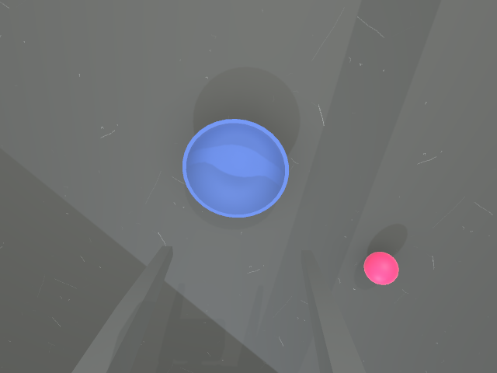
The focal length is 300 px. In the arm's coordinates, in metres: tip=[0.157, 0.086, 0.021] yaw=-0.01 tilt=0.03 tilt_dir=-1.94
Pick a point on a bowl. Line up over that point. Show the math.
Bowl: pixel (235, 168)
Where the gripper would land: (245, 178)
Error right in the picture: about -0.009 m
Error up in the picture: about 0.009 m
Picture right, in the arm's axes = (cos(yaw), sin(yaw)) = (cos(-0.01), sin(-0.01)) = (1.000, -0.010)
Picture up, in the arm's axes = (-sin(yaw), cos(yaw)) = (0.010, 1.000)
Move = error right * picture right + error up * picture up = -0.009 * (1.000, -0.010) + 0.009 * (0.010, 1.000) = (-0.009, 0.009) m
Target = tip + move = (0.157, 0.086) + (-0.009, 0.009) = (0.148, 0.095) m
Length of the move = sqrt((-0.009)^2 + 0.009^2) = 0.013 m
Lined up before moving (within 0.02 m)? 0.013 < 0.02, so yes
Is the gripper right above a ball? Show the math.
Ball: pixel (380, 268)
Where the gripper would land: (245, 178)
Error right in the picture: about 0.124 m
Error up in the picture: about -0.076 m
Picture right, in the arm's axes = (cos(yaw), sin(yaw)) = (cos(-0.01), sin(-0.01)) = (1.000, -0.010)
Picture up, in the arm's axes = (-sin(yaw), cos(yaw)) = (0.010, 1.000)
Move = error right * picture right + error up * picture up = 0.124 * (1.000, -0.010) + (-0.076) * (0.010, 1.000) = (0.123, -0.077) m
Target = tip + move = (0.157, 0.086) + (0.123, -0.077) = (0.280, 0.009) m
Length of the move = sqrt(0.123^2 + (-0.077)^2) = 0.145 m
Lined up (within 0.02 m)? 0.145 >= 0.02, so no
